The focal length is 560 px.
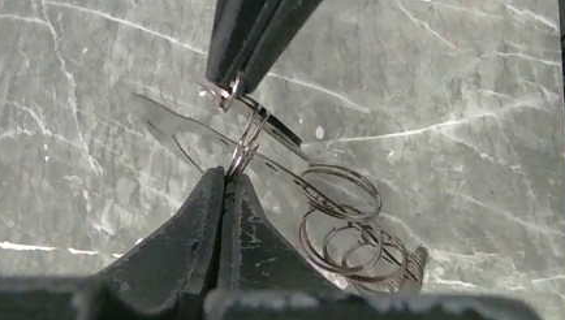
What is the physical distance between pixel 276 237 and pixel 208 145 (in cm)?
28.3

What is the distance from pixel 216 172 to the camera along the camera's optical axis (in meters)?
0.14

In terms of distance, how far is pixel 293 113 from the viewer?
1.173ft

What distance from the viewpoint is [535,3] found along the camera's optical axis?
0.32 m

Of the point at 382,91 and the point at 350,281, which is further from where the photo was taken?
the point at 382,91

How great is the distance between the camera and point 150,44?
0.42 meters

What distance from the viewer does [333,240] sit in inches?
12.77

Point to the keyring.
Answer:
[242,146]

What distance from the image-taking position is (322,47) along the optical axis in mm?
362

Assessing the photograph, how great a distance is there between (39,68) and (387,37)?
0.983 feet

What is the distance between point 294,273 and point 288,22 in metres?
0.07

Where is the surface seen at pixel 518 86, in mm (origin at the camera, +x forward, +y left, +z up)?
(307, -127, 40)

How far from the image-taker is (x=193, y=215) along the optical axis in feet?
0.36

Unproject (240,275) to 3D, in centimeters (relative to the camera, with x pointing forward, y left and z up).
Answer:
(8.2, 0.6, -1.6)

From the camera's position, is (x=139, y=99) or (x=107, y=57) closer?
(x=139, y=99)

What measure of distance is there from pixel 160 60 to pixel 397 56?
178mm

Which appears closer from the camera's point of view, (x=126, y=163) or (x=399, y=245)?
(x=399, y=245)

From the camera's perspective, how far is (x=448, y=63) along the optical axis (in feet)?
1.07
